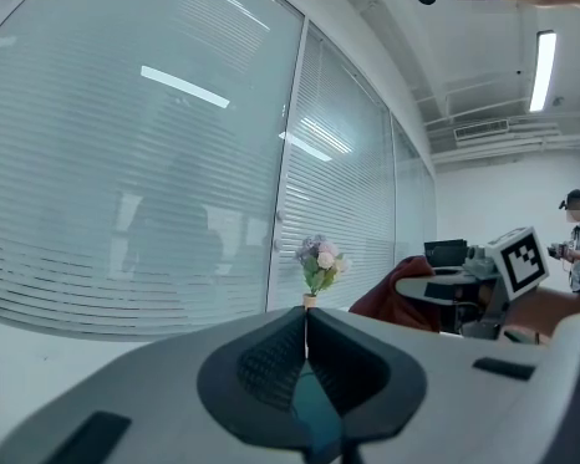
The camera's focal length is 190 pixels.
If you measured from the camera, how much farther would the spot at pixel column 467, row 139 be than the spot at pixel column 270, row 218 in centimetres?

About 148.7 centimeters

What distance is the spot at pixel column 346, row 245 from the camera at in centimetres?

About 91.0 centimeters

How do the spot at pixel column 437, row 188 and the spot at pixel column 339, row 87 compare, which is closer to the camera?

The spot at pixel column 339, row 87

